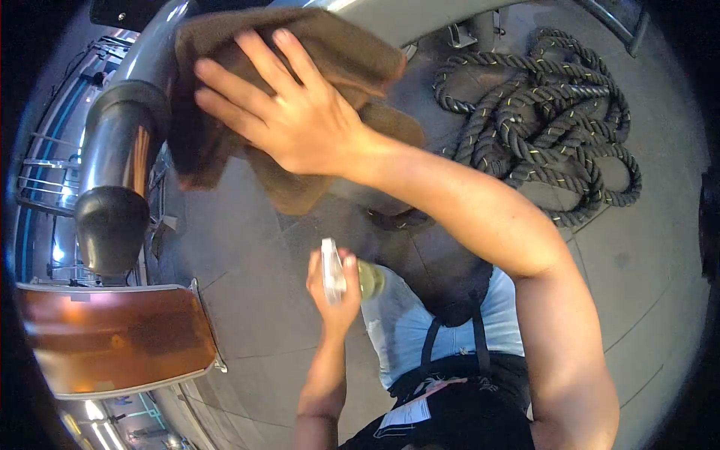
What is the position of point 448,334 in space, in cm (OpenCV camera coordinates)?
(20.0, 25.7, 47.5)

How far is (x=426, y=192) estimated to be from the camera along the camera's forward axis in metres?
0.21

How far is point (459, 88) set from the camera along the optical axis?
669mm

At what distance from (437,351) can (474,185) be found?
417 millimetres

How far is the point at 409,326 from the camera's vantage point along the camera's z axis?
0.53m

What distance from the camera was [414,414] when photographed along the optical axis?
9.14 inches

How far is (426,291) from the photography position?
686 millimetres

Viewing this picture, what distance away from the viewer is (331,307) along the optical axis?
312mm

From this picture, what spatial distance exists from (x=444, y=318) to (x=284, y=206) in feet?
1.88

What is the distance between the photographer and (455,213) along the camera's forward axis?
204 millimetres

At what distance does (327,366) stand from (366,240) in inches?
20.22

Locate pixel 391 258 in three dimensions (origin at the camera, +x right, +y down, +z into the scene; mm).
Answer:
(92, 114, 758)

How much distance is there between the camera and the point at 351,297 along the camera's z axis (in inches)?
12.35

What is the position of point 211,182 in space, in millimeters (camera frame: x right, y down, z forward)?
(-146, -41, 183)

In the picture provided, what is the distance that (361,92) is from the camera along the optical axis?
182 mm

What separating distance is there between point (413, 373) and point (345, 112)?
1.726 feet
